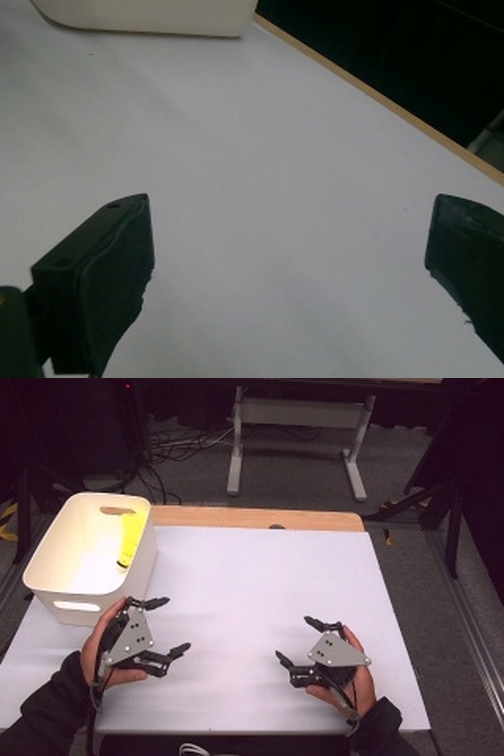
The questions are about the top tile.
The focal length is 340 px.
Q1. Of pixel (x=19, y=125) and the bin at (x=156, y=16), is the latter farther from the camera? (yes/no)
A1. Yes.

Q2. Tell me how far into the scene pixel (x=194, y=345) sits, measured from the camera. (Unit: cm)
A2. 14.5 centimetres.

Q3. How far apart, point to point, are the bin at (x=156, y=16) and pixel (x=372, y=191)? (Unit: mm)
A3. 278 millimetres.

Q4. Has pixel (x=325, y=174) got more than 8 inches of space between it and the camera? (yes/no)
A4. Yes.

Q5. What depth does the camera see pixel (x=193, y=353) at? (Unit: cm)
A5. 14.2 centimetres.

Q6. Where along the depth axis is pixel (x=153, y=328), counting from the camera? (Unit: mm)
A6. 145 millimetres.

